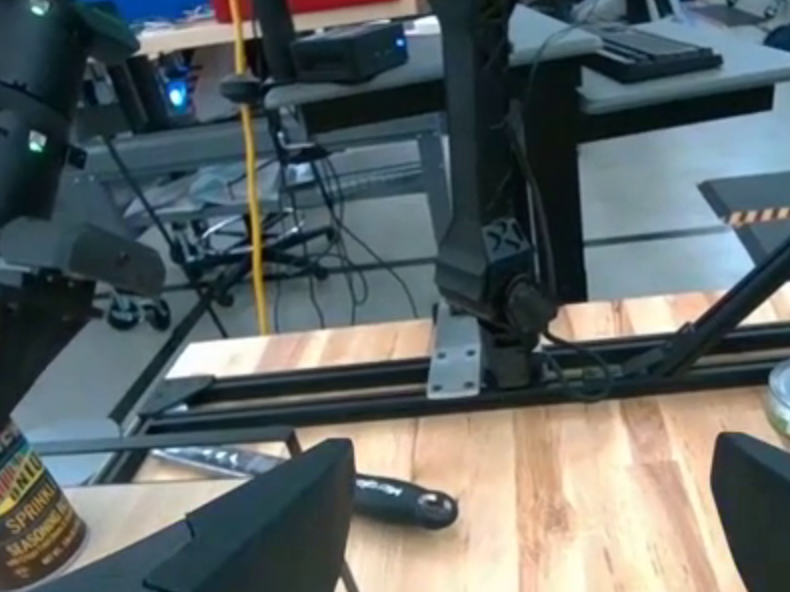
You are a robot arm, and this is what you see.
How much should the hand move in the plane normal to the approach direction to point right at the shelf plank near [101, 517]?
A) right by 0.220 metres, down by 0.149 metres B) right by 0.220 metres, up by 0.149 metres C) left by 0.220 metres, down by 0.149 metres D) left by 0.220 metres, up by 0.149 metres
C

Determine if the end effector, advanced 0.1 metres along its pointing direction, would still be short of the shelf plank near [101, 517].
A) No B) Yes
B

